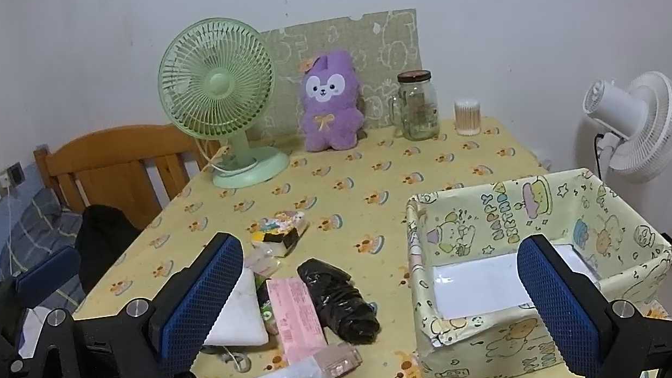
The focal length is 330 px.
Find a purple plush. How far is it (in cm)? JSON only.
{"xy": [330, 103], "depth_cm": 69.6}
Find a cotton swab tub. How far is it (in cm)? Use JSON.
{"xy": [467, 117], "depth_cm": 68.7}
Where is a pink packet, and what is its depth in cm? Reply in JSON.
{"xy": [295, 316], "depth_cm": 27.0}
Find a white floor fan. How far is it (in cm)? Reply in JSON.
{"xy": [639, 126], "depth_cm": 61.0}
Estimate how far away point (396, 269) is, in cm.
35.2
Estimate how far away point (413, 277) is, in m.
0.21
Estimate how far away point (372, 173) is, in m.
0.59
